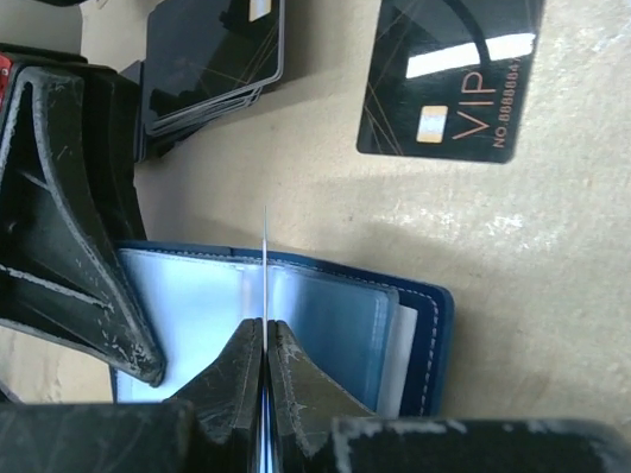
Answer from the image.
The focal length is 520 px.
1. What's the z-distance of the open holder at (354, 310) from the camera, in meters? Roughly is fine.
0.15m
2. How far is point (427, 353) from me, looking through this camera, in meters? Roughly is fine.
0.14m
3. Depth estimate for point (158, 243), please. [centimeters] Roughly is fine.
21cm
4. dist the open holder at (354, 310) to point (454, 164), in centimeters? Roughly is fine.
5cm
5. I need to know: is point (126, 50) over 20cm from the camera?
Yep
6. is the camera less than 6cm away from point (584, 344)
Nope
